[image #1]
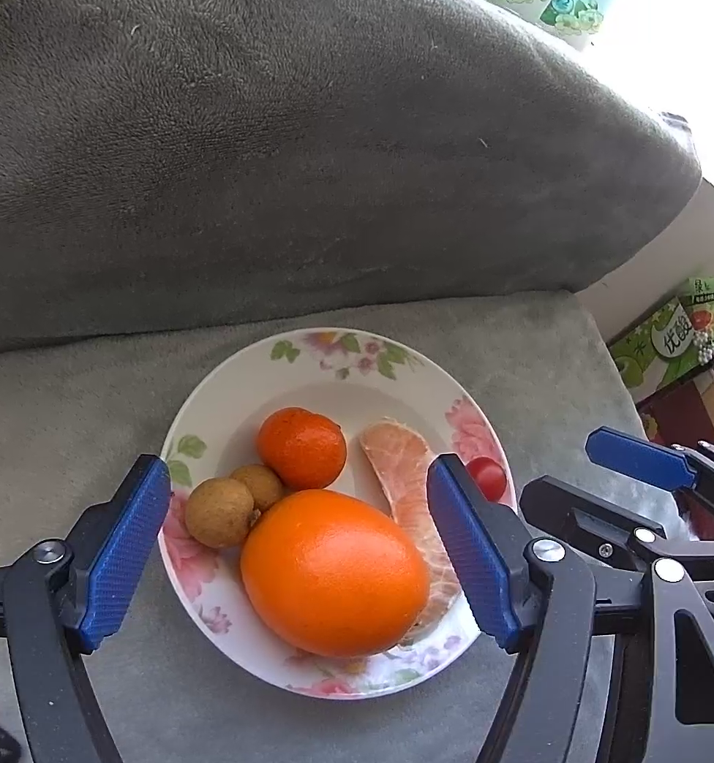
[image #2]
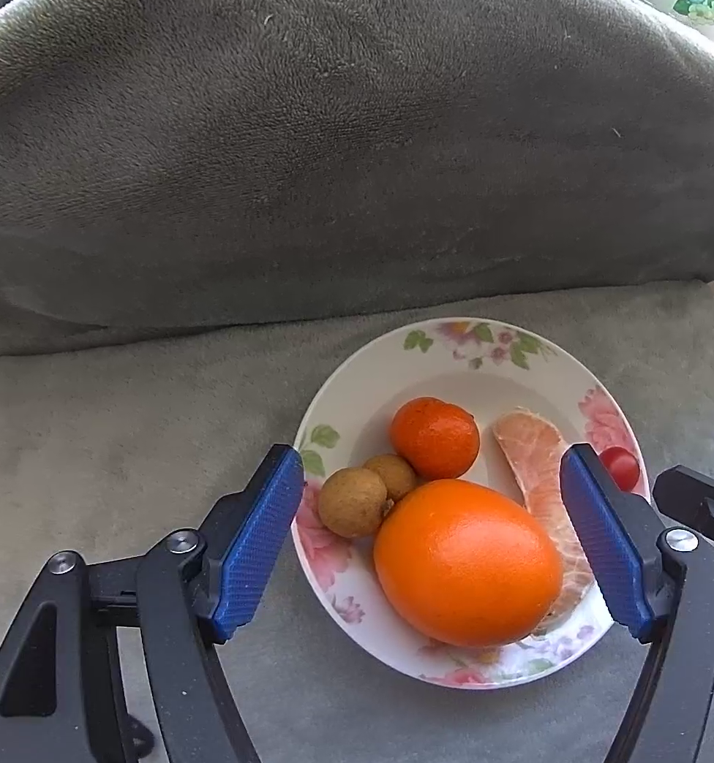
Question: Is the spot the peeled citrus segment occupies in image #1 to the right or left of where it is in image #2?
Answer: Left.

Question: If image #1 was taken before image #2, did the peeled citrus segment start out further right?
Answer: No.

